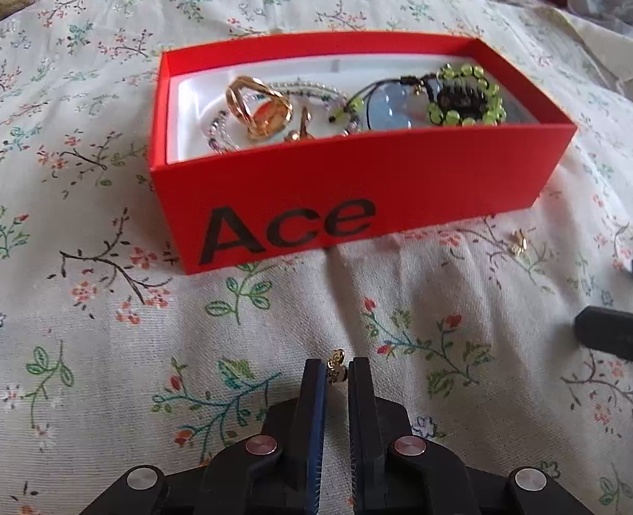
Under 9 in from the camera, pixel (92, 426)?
yes
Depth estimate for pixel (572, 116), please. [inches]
10.5 in
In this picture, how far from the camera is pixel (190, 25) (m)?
0.320 m
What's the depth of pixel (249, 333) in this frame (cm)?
13.6 cm
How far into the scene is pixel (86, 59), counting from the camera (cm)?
29.9 cm
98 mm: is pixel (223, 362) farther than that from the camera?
yes
